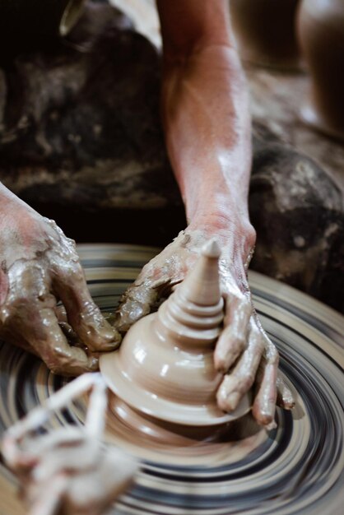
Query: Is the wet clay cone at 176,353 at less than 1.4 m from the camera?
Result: yes
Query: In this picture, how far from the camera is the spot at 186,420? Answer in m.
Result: approx. 0.891 m
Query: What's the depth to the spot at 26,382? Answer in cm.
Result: approx. 94.9 cm
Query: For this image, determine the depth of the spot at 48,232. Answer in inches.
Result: approx. 38.4 in
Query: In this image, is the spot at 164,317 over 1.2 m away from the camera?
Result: no
